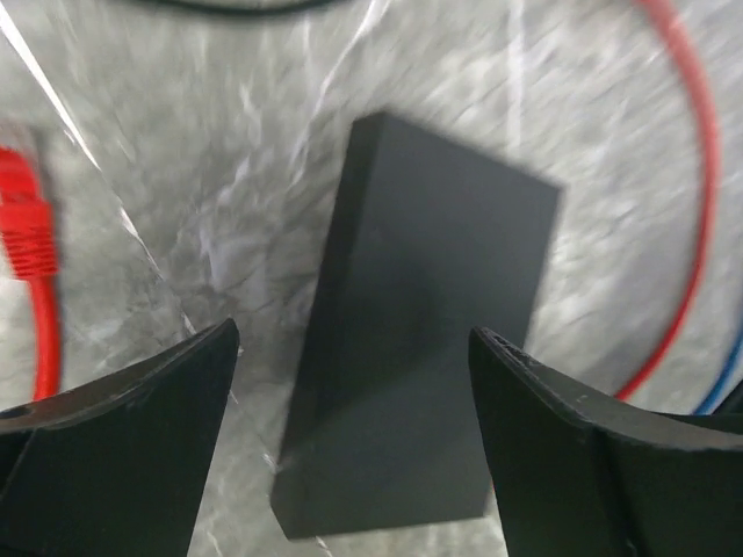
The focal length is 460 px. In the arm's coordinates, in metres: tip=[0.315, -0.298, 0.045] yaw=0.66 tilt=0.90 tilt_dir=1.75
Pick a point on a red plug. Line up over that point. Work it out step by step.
Red plug: pixel (27, 231)
Where the gripper would land: (337, 328)
Offset right in the image ≈ -0.089 m
Offset up in the image ≈ 0.034 m
Image right, in the arm's axes = (cos(yaw), sin(yaw)) = (cos(0.66), sin(0.66)) = (0.790, 0.613)
Image up, in the arm's axes = (-sin(yaw), cos(yaw)) = (-0.613, 0.790)
Move = offset right × image right + offset up × image up = -0.089 × (0.790, 0.613) + 0.034 × (-0.613, 0.790) = (-0.091, -0.028) m
Target = tip + move = (0.315, -0.298) + (-0.091, -0.028) = (0.224, -0.326) m
Distance to move = √((-0.091)² + (-0.028)²) = 0.095 m
Lined up before the move (within 0.02 m)? 0.095 ≥ 0.02, so no
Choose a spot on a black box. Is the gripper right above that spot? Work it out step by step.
Black box: pixel (437, 244)
Where the gripper would land: (337, 328)
Offset right in the image ≈ 0.042 m
Offset up in the image ≈ 0.030 m
Image right, in the arm's axes = (cos(yaw), sin(yaw)) = (cos(0.66), sin(0.66)) = (0.790, 0.613)
Image up, in the arm's axes = (-sin(yaw), cos(yaw)) = (-0.613, 0.790)
Move = offset right × image right + offset up × image up = 0.042 × (0.790, 0.613) + 0.030 × (-0.613, 0.790) = (0.015, 0.049) m
Target = tip + move = (0.315, -0.298) + (0.015, 0.049) = (0.330, -0.249) m
Distance to move = √(0.015² + 0.049²) = 0.051 m
Lined up (within 0.02 m)? 0.051 ≥ 0.02, so no
